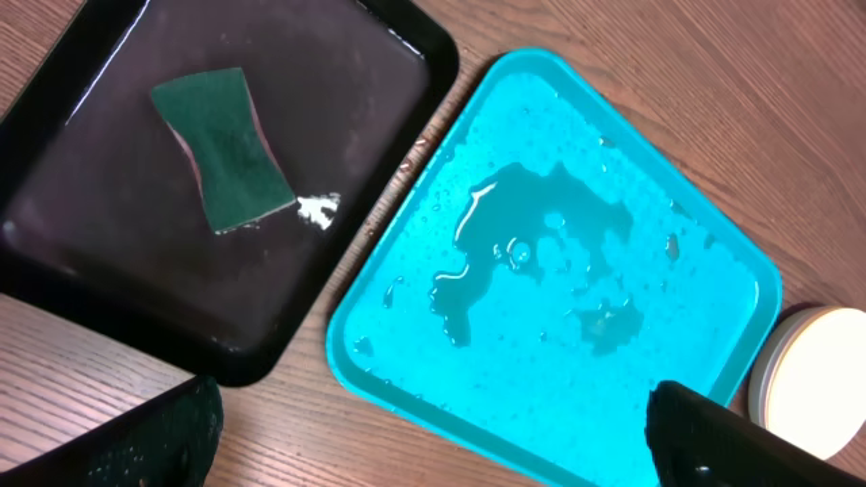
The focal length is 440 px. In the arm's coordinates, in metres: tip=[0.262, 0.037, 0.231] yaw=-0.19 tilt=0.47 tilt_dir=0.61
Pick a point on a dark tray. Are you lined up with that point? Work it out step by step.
Dark tray: at (115, 257)
Going straight down, the gripper lands at: (323, 251)
Gap right in the picture ≈ -0.128 m
Gap up in the picture ≈ 0.001 m
Picture right, in the arm's axes = (cos(yaw), sin(yaw)) = (cos(-0.19), sin(-0.19)) = (0.982, -0.189)
Picture up, in the arm's axes = (-sin(yaw), cos(yaw)) = (0.189, 0.982)
Move = gap right × picture right + gap up × picture up = -0.128 × (0.982, -0.189) + 0.001 × (0.189, 0.982) = (-0.126, 0.025) m
Goal = tip + move = (0.262, 0.037) + (-0.126, 0.025) = (0.136, 0.062) m
Distance to move = √((-0.126)² + 0.025²) = 0.128 m
Lined up (within 0.02 m)? 0.128 ≥ 0.02, so no
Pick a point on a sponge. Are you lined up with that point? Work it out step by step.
Sponge: at (203, 102)
Going straight down, the gripper lands at: (323, 251)
Gap right in the picture ≈ -0.068 m
Gap up in the picture ≈ 0.094 m
Picture right, in the arm's axes = (cos(yaw), sin(yaw)) = (cos(-0.19), sin(-0.19)) = (0.982, -0.189)
Picture up, in the arm's axes = (-sin(yaw), cos(yaw)) = (0.189, 0.982)
Move = gap right × picture right + gap up × picture up = -0.068 × (0.982, -0.189) + 0.094 × (0.189, 0.982) = (-0.049, 0.105) m
Goal = tip + move = (0.262, 0.037) + (-0.049, 0.105) = (0.213, 0.142) m
Distance to move = √((-0.049)² + 0.105²) = 0.116 m
Lined up (within 0.02 m)? 0.116 ≥ 0.02, so no
